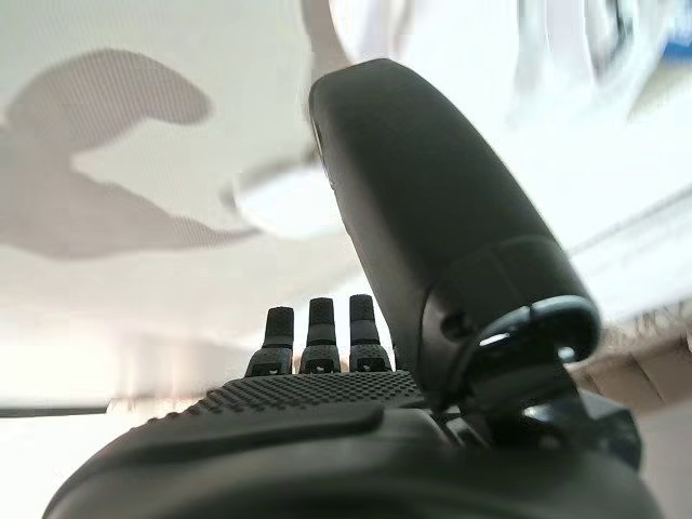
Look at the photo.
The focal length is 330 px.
3 cm — is pixel (x=569, y=439) closer than that to the camera? (Y/N)
N
